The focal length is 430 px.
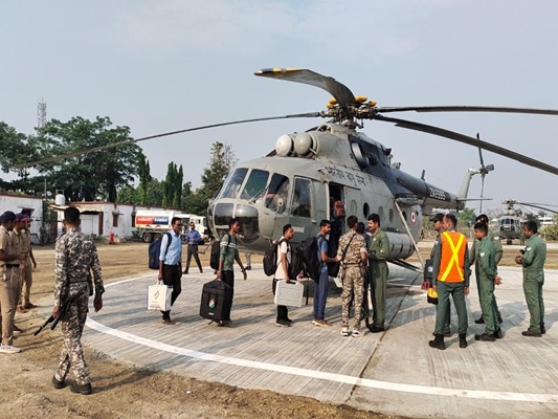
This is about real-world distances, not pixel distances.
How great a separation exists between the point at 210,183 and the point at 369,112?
40.2 meters

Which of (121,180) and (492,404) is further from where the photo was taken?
(121,180)

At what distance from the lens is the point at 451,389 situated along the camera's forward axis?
169 inches

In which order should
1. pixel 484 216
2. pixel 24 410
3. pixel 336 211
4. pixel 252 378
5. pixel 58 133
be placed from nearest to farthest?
pixel 24 410 → pixel 252 378 → pixel 484 216 → pixel 336 211 → pixel 58 133

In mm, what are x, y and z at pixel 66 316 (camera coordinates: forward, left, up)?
(4206, 2090, -1055)

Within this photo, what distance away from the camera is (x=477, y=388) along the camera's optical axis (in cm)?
433

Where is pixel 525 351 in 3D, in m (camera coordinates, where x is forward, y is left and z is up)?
(5.72, -3.27, -1.88)

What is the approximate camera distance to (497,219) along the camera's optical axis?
125 ft

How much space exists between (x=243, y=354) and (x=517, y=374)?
3.12 meters

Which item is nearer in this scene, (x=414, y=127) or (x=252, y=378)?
(x=252, y=378)

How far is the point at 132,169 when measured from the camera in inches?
1931

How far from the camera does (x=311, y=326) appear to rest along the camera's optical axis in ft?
22.5

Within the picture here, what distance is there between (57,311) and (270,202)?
4.42m

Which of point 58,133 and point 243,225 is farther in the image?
point 58,133

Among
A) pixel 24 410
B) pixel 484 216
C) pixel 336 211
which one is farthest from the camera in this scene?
pixel 336 211

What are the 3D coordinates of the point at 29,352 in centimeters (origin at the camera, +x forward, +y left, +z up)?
(536, 312, -179)

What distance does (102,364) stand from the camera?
16.1 ft

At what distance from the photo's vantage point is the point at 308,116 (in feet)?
32.0

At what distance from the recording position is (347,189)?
9.22 meters

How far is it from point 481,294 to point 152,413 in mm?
4790

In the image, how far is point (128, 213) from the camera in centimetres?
3935

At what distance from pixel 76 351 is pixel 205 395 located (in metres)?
1.35

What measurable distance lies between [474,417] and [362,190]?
21.3 ft
